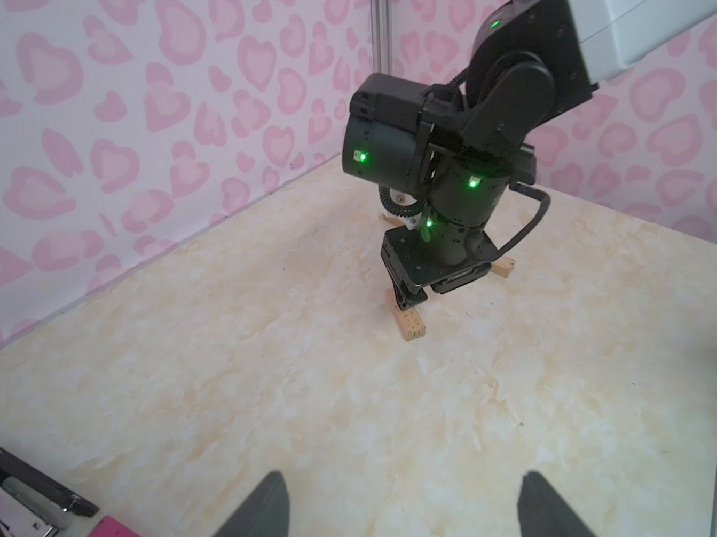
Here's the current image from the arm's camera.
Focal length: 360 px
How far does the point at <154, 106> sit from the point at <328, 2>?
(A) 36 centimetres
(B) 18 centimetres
(A)
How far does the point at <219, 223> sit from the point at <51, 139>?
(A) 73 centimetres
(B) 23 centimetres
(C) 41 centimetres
(B)
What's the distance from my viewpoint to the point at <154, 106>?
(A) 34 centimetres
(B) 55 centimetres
(B)
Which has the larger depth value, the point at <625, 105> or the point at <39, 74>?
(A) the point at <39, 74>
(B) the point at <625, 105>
(B)
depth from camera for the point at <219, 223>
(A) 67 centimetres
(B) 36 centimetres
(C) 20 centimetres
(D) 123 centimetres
(A)
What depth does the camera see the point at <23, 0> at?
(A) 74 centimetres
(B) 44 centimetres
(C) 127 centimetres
(B)
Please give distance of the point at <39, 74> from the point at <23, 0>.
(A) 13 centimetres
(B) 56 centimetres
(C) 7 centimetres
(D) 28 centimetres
(C)
